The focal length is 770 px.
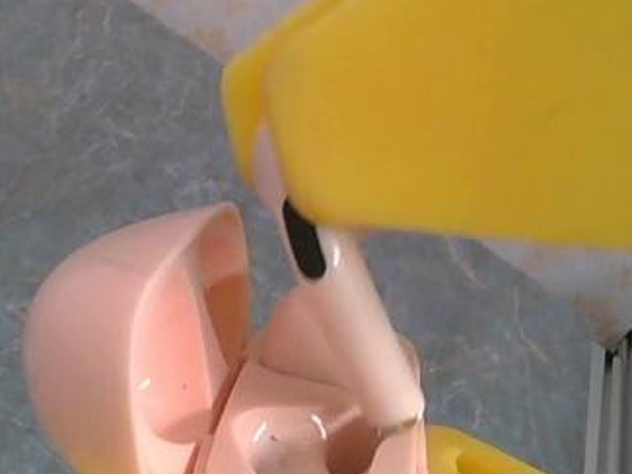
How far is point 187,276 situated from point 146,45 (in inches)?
22.70

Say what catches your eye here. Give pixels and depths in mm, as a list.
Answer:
- salmon-pink earbud (345, 329): 72 mm

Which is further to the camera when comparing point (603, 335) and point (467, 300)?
point (603, 335)

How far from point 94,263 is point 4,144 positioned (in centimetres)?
41.6

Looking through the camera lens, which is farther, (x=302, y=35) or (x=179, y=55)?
(x=179, y=55)

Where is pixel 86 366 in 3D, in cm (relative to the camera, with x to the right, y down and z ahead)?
(-1.8, 1.0, 6.1)

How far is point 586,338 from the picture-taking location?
617 millimetres

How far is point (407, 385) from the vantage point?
7.6 cm

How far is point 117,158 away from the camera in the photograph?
0.49 meters

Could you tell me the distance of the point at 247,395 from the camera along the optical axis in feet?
0.25

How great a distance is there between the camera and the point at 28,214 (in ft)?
1.36

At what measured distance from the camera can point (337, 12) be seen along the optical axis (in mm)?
61

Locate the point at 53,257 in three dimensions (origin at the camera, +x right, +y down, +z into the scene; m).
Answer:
(-0.139, 0.011, 0.403)

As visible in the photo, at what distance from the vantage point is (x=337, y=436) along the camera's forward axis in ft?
0.25

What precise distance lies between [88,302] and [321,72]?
2.7cm

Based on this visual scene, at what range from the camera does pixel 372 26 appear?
0.06 m

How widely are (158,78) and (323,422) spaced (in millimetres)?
543

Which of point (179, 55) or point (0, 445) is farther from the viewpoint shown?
point (179, 55)
